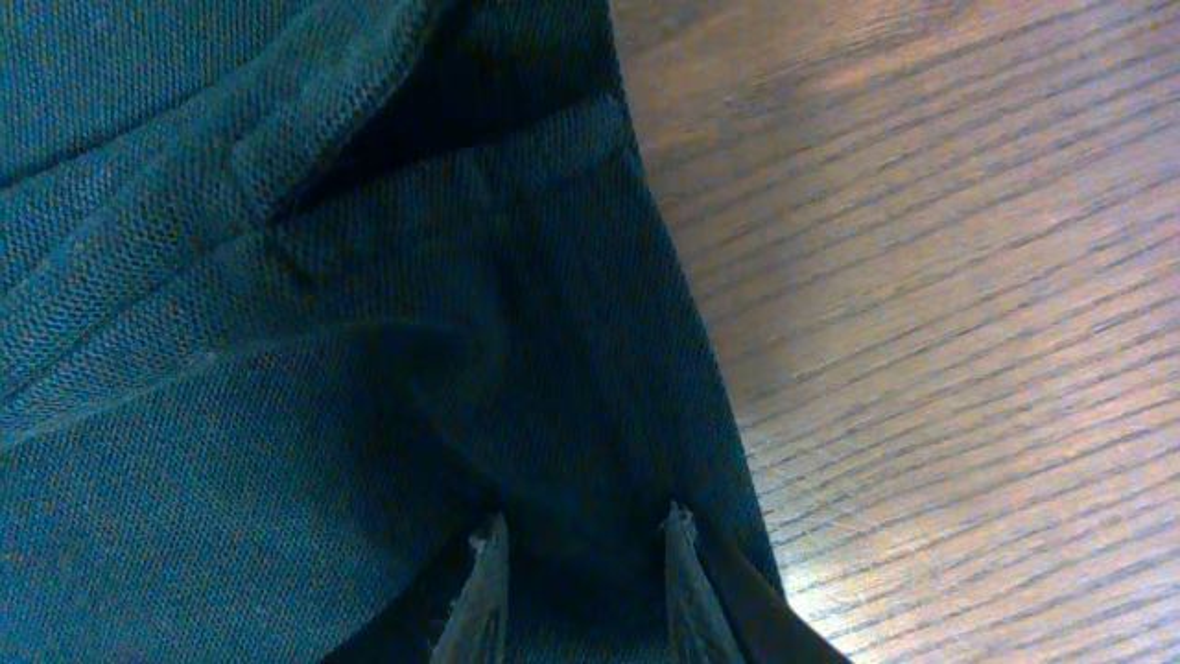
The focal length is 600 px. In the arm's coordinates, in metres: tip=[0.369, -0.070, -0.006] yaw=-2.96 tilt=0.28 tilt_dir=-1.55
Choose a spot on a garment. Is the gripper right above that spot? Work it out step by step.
Garment: pixel (354, 343)
Spot straight below the gripper: (582, 541)
Error right in the picture ≈ -0.035 m
Error up in the picture ≈ 0.033 m
Picture right, in the arm's axes = (cos(yaw), sin(yaw)) = (cos(-2.96), sin(-2.96)) = (-0.984, -0.181)
Picture up, in the arm's axes = (-sin(yaw), cos(yaw)) = (0.181, -0.984)
Move = error right * picture right + error up * picture up = -0.035 * (-0.984, -0.181) + 0.033 * (0.181, -0.984) = (0.040, -0.026) m
Goal = tip + move = (0.369, -0.070) + (0.040, -0.026) = (0.409, -0.096) m
Distance to move = sqrt(0.040^2 + (-0.026)^2) = 0.048 m
Lined up (within 0.02 m)? 0.048 >= 0.02, so no
